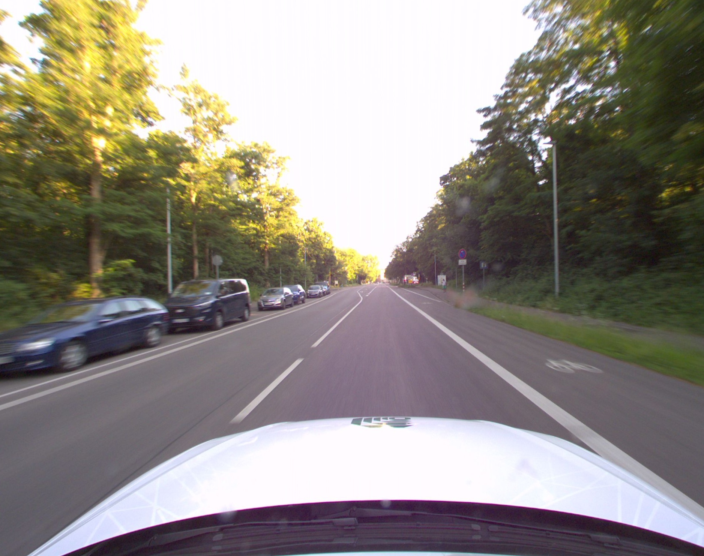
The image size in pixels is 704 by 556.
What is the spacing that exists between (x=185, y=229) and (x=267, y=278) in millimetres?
14997

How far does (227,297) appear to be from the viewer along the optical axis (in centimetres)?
1499

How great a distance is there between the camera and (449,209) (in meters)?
34.5

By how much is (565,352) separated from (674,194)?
1875 cm

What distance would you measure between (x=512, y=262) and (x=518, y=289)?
680 cm

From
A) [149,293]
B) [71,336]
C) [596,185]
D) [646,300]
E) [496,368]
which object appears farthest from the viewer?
[149,293]

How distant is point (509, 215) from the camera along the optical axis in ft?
87.5

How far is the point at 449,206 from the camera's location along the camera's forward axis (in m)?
34.9

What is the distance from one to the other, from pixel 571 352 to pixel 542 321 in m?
3.27

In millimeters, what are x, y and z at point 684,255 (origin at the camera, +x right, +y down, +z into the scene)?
(13097, -856, 13429)

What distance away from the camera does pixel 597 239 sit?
15717mm

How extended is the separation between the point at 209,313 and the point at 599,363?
11904 mm

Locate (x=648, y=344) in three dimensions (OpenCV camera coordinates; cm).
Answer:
(598, 133, 693)

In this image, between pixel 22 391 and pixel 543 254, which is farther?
pixel 543 254

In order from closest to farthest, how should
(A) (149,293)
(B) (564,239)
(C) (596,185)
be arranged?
(C) (596,185), (B) (564,239), (A) (149,293)

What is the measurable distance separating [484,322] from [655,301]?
5.53 m

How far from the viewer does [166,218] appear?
25542mm

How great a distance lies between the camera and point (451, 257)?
121ft

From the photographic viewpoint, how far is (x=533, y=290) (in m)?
20.9

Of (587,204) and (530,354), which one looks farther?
(587,204)

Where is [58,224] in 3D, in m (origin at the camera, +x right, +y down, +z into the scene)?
(-14.70, -2.68, 19.40)

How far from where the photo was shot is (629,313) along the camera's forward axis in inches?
473
